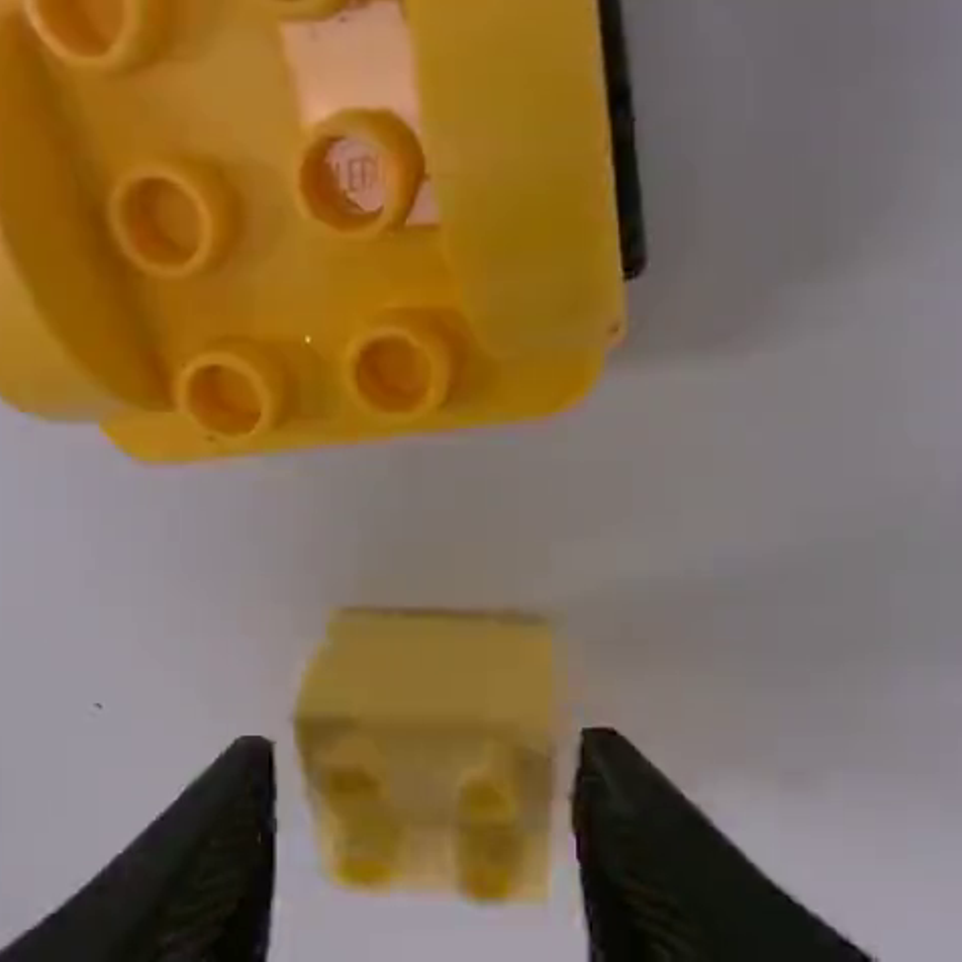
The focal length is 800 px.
Is the gap between the fingertips and the yellow block seen at (425,710) smaller than 20 millimeters? Answer: yes
